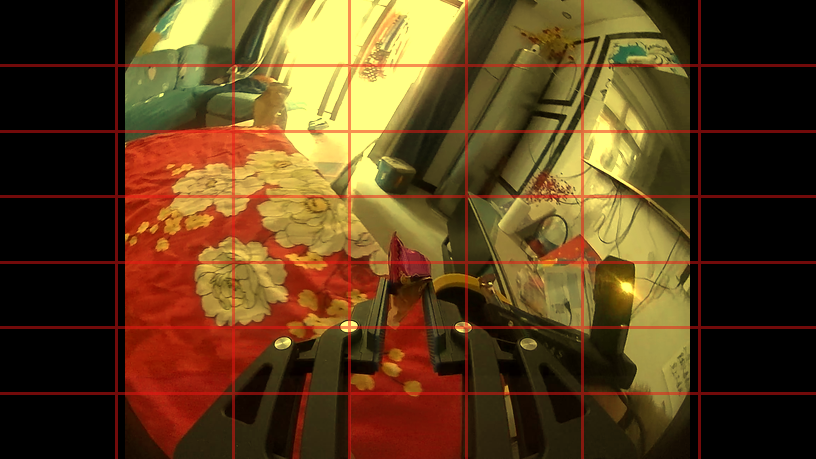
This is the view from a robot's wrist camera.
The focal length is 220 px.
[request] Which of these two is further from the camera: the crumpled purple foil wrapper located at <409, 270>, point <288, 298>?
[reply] Point <288, 298>, I'd say.
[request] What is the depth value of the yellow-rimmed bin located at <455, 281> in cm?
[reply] Its depth is about 43.4 cm.
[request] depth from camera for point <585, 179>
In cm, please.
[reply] Point <585, 179> sits about 86.2 cm away.
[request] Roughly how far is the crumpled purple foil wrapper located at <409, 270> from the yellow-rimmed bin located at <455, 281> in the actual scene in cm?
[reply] I get 34.6 cm.
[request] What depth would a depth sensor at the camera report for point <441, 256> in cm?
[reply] It's 146.3 cm away.
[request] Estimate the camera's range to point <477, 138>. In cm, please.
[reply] Close to 167.4 cm.
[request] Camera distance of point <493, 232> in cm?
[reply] Estimated at 101.1 cm.
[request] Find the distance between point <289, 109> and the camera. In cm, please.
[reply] Roughly 132.2 cm.
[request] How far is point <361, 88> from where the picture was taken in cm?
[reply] I'd estimate 237.2 cm.
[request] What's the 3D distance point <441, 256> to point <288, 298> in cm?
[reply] Roughly 133.4 cm in a straight line.
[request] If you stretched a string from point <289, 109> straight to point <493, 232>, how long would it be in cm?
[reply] Looks like 167.6 cm.
